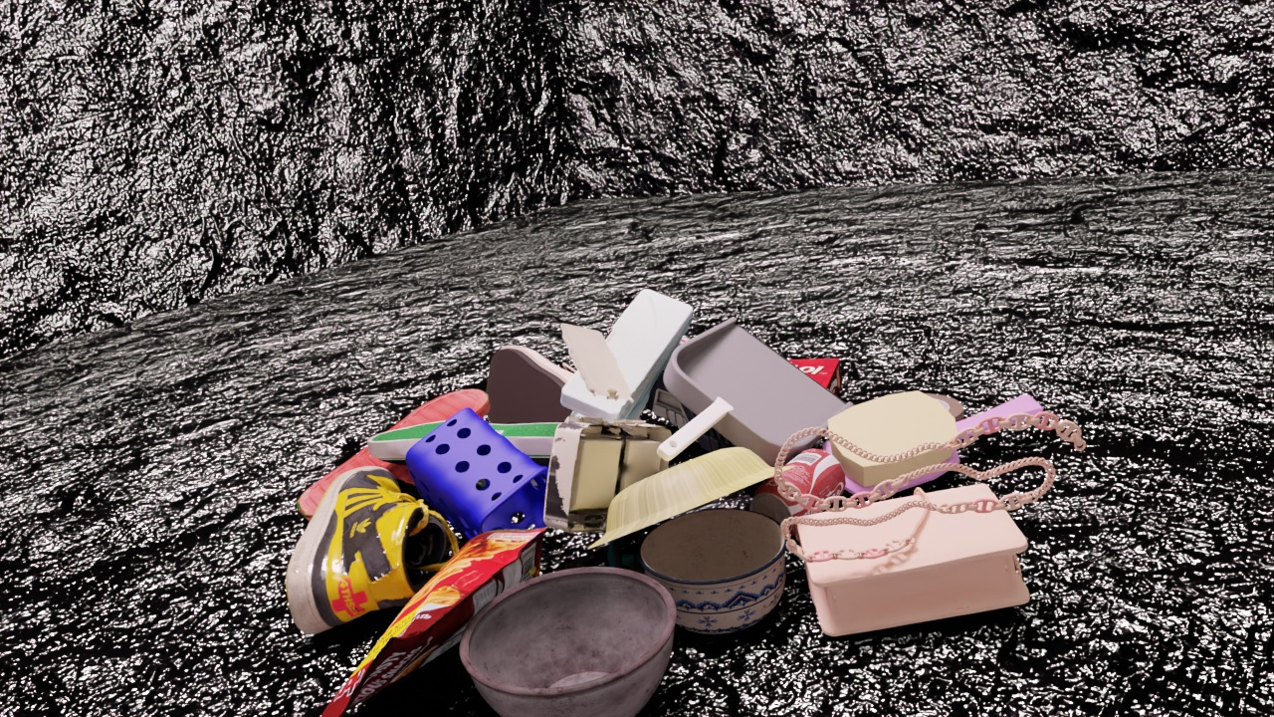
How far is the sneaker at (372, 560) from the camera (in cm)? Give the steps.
Opposite edges: (423, 501), (297, 628)
Actual span across the view ≈ 16.5 cm
Span in pixels = √((423 − 297)² + (628 − 501)²) = 179 px
Focal length ≈ 910 px
Distance from the camera = focal length × actual span ÷ span in pixels = 910 × 16.5 ÷ 179 = 83.9 cm
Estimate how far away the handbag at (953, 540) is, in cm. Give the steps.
Opposite edges: (774, 480), (1054, 480)
Actual span across the view ≈ 20.4 cm
Span in pixels = 1054 − 774 = 280 px
Distance from the camera = focal length × actual span ÷ span in pixels = 910 × 20.4 ÷ 280 = 66.3 cm
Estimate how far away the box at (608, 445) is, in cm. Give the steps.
Opposite edges: (598, 331), (577, 532)
Actual span across the view ≈ 18.6 cm
Span in pixels = √((598 − 577)² + (532 − 331)²) = 202 px
Distance from the camera = focal length × actual span ÷ span in pixels = 910 × 18.6 ÷ 202 = 83.8 cm
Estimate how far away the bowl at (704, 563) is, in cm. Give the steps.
Opposite edges: (641, 563), (785, 563)
Actual span across the view ≈ 11.1 cm
Span in pixels = 785 − 641 = 144 px
Distance from the camera = focal length × actual span ÷ span in pixels = 910 × 11.1 ÷ 144 = 70.1 cm
